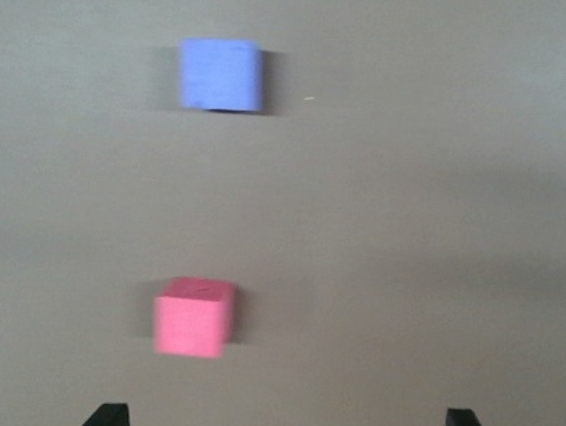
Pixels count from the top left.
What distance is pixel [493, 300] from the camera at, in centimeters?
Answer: 54.9 centimeters.
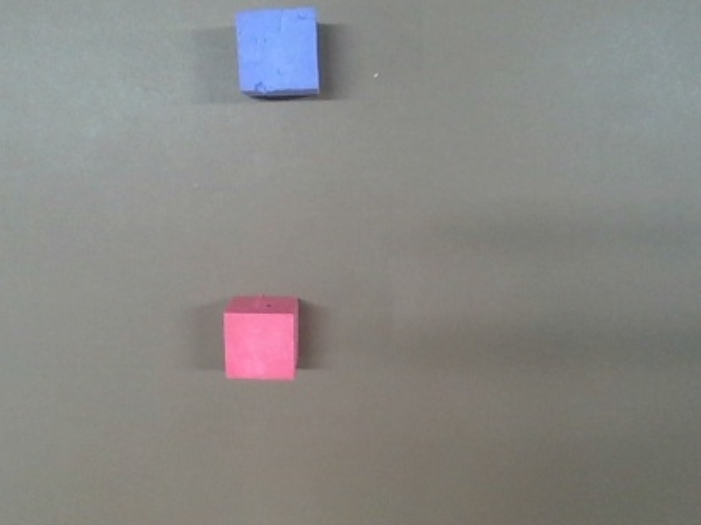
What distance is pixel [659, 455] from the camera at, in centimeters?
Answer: 64.8 centimeters.
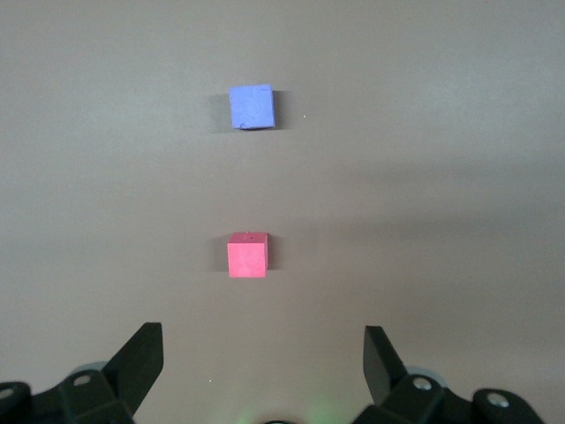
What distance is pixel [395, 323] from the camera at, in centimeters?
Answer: 63.6 centimeters.
